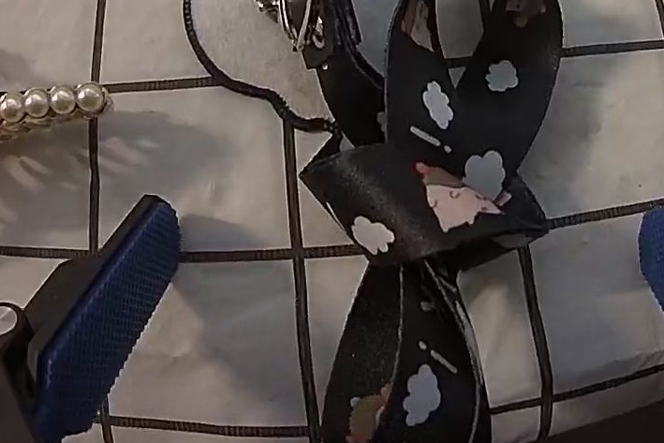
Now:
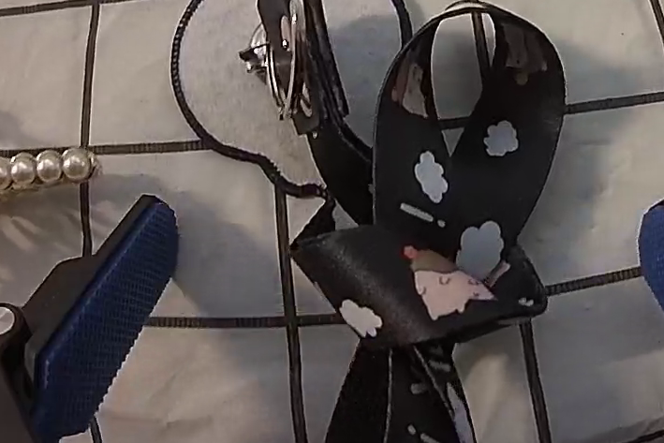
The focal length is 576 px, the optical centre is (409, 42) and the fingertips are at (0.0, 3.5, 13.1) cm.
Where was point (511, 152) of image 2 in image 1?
[511, 88]
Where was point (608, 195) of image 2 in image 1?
[603, 135]
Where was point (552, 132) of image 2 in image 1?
[550, 71]
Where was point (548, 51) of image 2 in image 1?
out of view
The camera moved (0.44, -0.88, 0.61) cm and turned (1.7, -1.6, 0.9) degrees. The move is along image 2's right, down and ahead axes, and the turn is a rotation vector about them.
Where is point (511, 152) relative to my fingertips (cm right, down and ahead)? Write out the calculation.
Match in image 1: (511, 88)
Lens distortion: small
With the camera's turn undone = (511, 88) rotated by (-1.7, 1.6, -0.9) degrees = (529, 104)
Disparity in y = 104 − 152 = -48 px
Pixels from centre = 104 − 42 = 62 px
Depth = (focal length × move down − pixels from centre × move ahead) / disparity = (576 × (-0.88) − 62 × 0.61) / (-48) = (-506.88 − 37.82) / (-48) = -544.7 / (-48) = 11.3 cm
Right of the camera = (x − centre x) × depth / focal length = (511 − 409) × 11.3 / 576 = 2.0 cm
Down from the camera = (y − centre y) × depth / focal length = (152 − 42) × 11.3 / 576 = 2.2 cm
Offset = (right, down, depth) − fingertips = (2.0, 2.2, 11.3) − (0.0, 3.5, 13.1) = (2.0, -1.3, -1.8) cm
Between the fingers? maybe
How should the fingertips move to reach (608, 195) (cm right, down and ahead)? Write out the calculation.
Match in image 1: (603, 135)
Lens distortion: too large to triangulate
Estimated depth ≈ 11.3 cm
Right of the camera ≈ 4.2 cm
Down from the camera ≈ 3.2 cm
Offset = (right, down, depth) − fingertips = (4.2, 3.2, 11.3) − (0.0, 3.5, 13.1) = (4.2, -0.3, -1.8) cm
Between the fingers? maybe
